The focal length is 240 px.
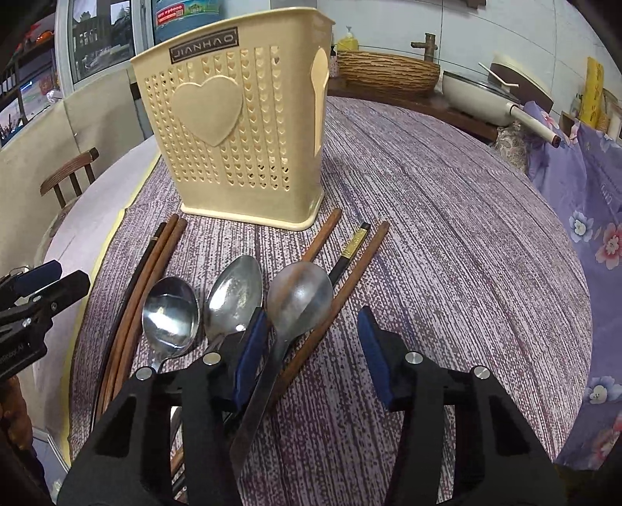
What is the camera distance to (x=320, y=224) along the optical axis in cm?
18.8

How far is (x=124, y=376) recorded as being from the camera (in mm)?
97

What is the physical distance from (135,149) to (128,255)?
33.6 cm

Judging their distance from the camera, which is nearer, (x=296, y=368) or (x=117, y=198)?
(x=296, y=368)

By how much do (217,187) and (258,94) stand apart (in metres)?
0.085

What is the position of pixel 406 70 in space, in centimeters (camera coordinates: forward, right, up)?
(52.7, 28.5, 54.4)

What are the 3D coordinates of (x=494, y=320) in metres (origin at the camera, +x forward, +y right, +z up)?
(0.124, 0.126, -0.047)

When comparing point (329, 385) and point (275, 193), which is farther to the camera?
point (275, 193)

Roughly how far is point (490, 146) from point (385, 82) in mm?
381

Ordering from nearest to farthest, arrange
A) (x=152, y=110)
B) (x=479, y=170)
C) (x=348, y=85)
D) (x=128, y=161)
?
(x=152, y=110) < (x=479, y=170) < (x=128, y=161) < (x=348, y=85)

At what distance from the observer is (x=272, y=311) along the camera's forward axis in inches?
4.83

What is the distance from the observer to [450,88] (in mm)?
509

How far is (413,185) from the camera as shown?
229 millimetres

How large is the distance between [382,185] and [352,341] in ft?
0.535

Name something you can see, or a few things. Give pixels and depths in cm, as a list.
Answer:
- dull spoon [299, 296]: 12.1 cm
- chopstick [350, 280]: 14.6 cm

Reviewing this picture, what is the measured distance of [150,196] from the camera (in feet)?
0.745

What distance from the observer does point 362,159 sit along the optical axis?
0.267 meters

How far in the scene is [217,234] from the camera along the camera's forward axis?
7.11 inches
